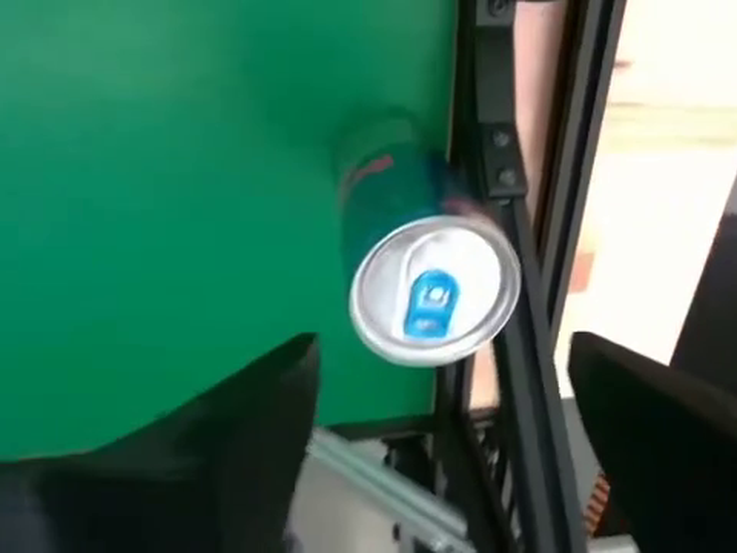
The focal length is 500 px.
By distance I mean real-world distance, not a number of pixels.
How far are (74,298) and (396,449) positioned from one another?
0.223 meters

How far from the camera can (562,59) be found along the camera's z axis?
240 millimetres

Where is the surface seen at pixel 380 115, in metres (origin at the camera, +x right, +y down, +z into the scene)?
(0.006, -0.082, 0.253)

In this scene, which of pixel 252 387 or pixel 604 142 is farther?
pixel 604 142

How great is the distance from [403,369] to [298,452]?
0.259 meters

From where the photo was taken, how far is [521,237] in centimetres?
20.5

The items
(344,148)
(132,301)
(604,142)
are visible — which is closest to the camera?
(344,148)

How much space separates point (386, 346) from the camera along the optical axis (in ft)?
0.511

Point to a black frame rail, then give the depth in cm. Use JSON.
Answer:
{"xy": [492, 154], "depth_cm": 21.1}

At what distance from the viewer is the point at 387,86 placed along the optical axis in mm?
246

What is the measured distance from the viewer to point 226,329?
31.4 centimetres

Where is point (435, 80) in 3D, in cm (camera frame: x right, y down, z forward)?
(3.4, -9.8, 24.7)

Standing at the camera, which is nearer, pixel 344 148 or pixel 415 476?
pixel 344 148

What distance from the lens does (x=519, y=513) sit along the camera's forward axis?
7.65 inches

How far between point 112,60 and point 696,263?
0.361 meters

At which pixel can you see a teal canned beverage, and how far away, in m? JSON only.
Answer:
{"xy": [432, 295], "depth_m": 0.150}

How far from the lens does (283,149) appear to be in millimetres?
259

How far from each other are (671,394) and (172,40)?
24.0cm

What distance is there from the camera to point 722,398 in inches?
2.76
